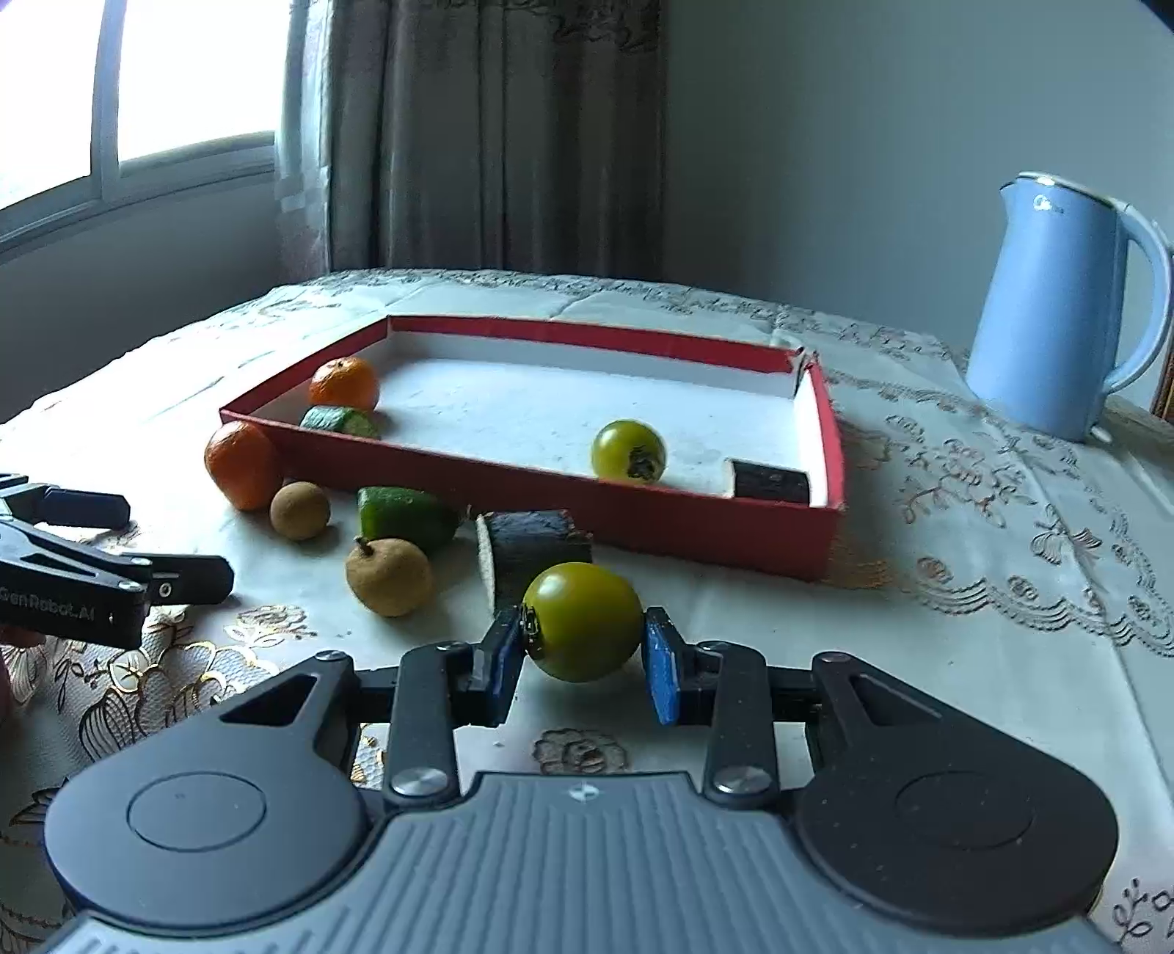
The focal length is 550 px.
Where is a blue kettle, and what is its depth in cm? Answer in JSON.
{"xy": [1045, 369], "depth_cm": 34.4}
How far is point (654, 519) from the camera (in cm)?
20.6
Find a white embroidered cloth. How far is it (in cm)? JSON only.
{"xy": [1004, 571], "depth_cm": 20.9}
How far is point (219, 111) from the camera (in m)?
0.678
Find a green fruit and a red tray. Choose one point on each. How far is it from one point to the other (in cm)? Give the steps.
Green fruit: at (585, 627), depth ≈ 12.5 cm
Red tray: at (654, 369), depth ≈ 36.9 cm
Offset in the image plane ≈ 12.4 cm
Depth offset = 36.9 − 12.5 = 24.4 cm
Total distance = √(offset in the image plane² + depth offset²) = √(12.4² + 24.4²) = 27.4 cm
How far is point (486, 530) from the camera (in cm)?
17.9
